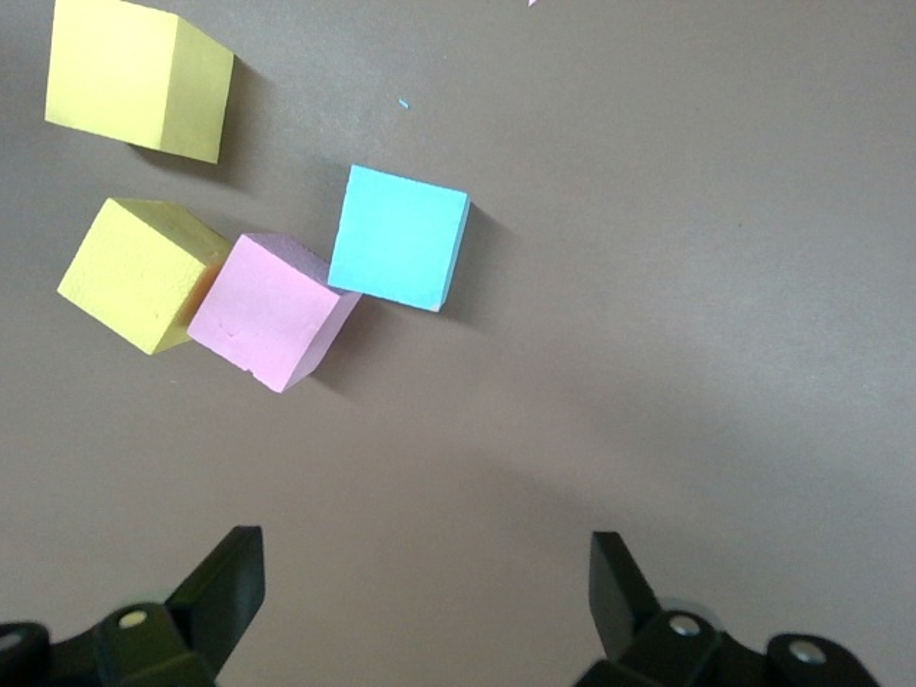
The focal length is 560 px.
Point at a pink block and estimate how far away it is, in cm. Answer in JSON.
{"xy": [272, 311], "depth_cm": 28.8}
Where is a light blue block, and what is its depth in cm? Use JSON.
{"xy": [400, 236], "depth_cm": 27.8}
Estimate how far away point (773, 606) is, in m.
0.376
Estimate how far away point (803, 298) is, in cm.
33.2
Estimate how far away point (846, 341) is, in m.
0.336
